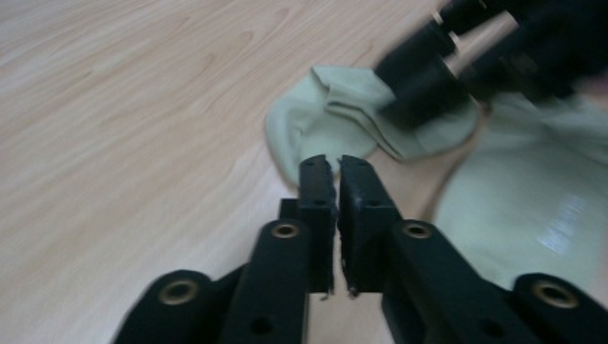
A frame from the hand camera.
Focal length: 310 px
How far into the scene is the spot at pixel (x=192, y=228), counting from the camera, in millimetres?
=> Roughly 165 millimetres.
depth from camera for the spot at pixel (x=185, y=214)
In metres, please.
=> Roughly 0.170 metres.
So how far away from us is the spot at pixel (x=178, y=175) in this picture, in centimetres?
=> Roughly 18.5 centimetres.
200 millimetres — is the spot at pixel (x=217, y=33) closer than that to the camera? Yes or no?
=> No.
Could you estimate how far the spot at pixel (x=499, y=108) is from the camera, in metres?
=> Roughly 0.207 metres.
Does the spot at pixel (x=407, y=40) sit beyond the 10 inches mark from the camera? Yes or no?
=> No.
